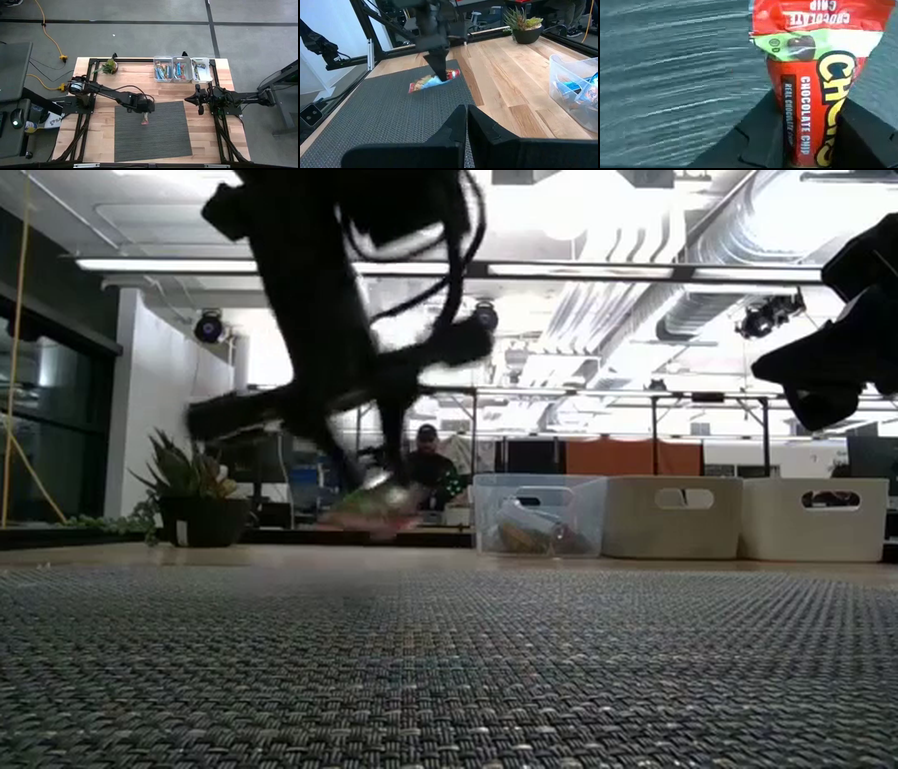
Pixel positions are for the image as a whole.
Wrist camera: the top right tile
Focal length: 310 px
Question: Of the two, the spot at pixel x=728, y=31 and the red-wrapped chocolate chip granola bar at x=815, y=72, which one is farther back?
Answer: The spot at pixel x=728, y=31 is deeper.

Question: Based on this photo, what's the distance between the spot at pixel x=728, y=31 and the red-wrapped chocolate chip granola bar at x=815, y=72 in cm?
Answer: Just about 6.2 centimetres.

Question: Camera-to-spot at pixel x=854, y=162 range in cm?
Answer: Around 7.3 centimetres.

